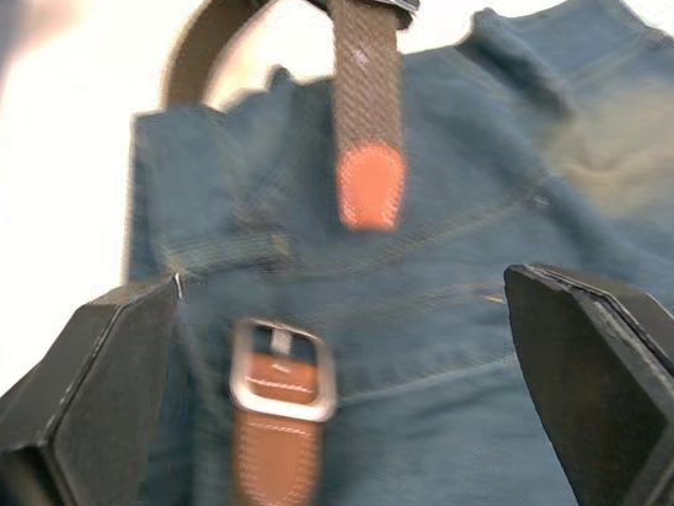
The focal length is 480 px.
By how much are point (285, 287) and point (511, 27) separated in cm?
25.2

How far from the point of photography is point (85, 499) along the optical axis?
6.3 cm

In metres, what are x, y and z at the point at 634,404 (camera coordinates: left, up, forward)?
(-0.039, -0.020, 0.064)

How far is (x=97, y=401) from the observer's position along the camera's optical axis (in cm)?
6.6

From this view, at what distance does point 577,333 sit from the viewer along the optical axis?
0.245ft

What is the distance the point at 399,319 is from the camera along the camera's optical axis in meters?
0.232

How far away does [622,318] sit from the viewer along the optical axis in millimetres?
71

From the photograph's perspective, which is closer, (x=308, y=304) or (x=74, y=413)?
(x=74, y=413)

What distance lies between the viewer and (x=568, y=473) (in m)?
0.080

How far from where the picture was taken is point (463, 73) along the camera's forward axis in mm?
310

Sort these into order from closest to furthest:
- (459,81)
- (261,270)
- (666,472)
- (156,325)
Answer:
1. (666,472)
2. (156,325)
3. (261,270)
4. (459,81)

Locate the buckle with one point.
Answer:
(279, 369)

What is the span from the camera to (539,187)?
27.5 cm

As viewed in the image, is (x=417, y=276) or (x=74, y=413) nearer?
(x=74, y=413)

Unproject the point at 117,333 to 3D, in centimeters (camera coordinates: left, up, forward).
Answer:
(3.2, -1.2, 6.9)

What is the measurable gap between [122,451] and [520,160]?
259 millimetres

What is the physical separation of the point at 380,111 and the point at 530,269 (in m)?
0.117

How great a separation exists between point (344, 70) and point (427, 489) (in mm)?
165
